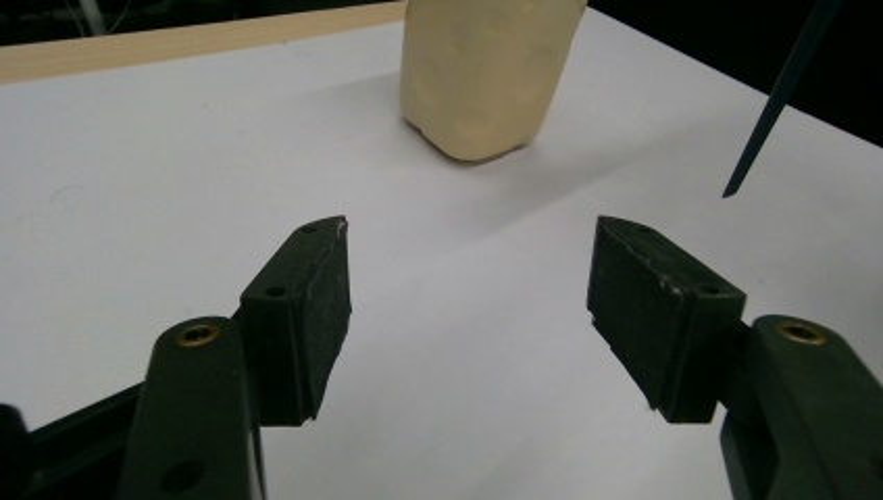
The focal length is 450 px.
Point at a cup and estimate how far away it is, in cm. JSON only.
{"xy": [484, 71], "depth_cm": 24.8}
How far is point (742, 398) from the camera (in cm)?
7.0
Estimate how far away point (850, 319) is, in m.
0.259
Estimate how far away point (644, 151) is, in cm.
35.0
